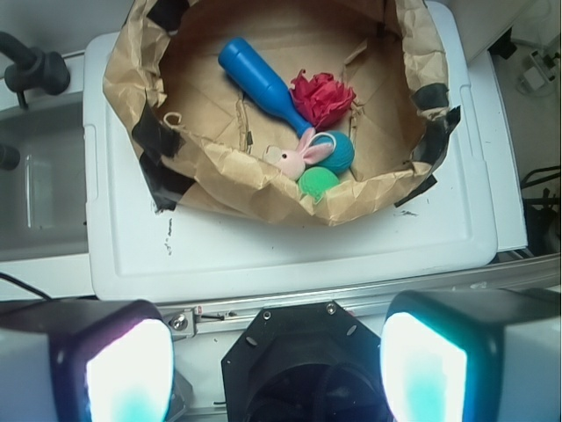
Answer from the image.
The white lid at (x=264, y=255) sits 27.3 centimeters from the camera.
Measured from the camera, the surface at (x=475, y=273) is 26.6 centimeters away.
The surface at (x=176, y=96) is at a depth of 29.2 centimeters.
The surface at (x=356, y=297) is at a depth of 26.5 centimeters.
Seen from the camera, the surface at (x=487, y=90) lies at a depth of 28.0 centimeters.
In this image, the depth of the surface at (x=250, y=107) is roughly 28.7 centimeters.
The surface at (x=356, y=297) and the white lid at (x=264, y=255) sit about 9.4 centimeters from each other.
